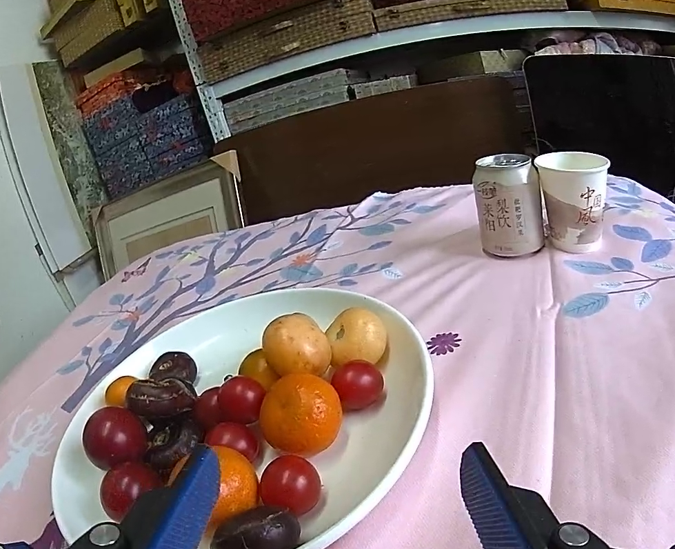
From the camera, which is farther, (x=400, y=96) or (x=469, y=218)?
(x=400, y=96)

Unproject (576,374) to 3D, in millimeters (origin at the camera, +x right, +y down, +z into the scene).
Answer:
(143, 55, 221)

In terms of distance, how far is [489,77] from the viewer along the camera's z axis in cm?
99.9

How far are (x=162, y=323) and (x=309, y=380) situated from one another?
0.294 meters

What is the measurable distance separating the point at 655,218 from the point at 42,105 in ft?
5.905

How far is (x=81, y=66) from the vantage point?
4.445 ft

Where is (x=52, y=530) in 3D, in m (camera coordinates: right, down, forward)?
(-0.205, 0.170, 0.208)

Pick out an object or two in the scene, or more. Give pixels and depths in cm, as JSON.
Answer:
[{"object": "pale drink can", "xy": [507, 206], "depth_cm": 36.0}, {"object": "white paper cup", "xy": [573, 203], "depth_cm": 33.2}]

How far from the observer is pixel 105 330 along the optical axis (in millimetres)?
491

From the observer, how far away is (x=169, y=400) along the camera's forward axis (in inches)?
9.13

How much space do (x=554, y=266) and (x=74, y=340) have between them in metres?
0.575

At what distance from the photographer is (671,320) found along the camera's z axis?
0.727ft

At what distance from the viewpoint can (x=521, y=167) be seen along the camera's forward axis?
1.147 ft

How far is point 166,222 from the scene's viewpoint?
1346mm

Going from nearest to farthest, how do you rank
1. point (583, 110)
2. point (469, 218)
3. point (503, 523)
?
point (503, 523) → point (469, 218) → point (583, 110)

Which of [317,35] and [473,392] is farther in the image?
[317,35]

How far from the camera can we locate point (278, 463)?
0.603 ft

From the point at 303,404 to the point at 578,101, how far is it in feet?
3.406
